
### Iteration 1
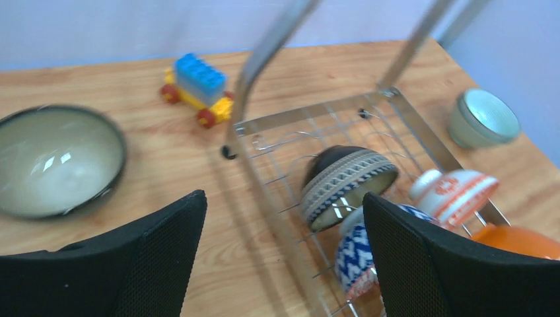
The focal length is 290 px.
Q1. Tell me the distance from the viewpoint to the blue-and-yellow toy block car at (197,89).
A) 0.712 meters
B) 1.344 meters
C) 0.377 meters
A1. C


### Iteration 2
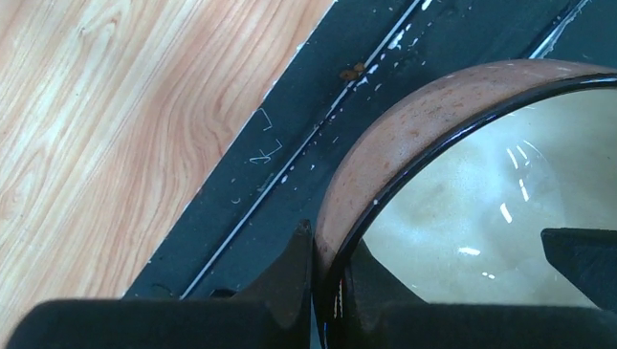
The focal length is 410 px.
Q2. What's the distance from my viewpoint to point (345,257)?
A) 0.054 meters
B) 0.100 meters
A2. B

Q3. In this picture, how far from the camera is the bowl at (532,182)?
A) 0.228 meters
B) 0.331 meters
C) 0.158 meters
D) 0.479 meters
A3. C

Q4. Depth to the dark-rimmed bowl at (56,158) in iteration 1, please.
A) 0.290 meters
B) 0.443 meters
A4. A

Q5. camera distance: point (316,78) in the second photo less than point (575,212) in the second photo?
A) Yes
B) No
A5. B

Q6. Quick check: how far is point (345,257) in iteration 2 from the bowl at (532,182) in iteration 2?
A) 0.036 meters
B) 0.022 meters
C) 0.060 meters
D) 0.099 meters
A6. D

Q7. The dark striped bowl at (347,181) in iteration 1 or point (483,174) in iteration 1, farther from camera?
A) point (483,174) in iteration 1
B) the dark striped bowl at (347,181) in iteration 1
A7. A

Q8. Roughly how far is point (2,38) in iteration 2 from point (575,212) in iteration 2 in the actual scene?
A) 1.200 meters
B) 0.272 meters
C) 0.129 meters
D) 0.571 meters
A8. B

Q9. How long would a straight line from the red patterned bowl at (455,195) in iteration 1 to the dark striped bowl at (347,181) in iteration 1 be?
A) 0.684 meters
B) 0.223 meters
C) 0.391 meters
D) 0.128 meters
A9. D

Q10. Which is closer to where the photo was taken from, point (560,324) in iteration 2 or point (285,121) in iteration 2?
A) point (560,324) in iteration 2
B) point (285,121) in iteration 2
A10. A

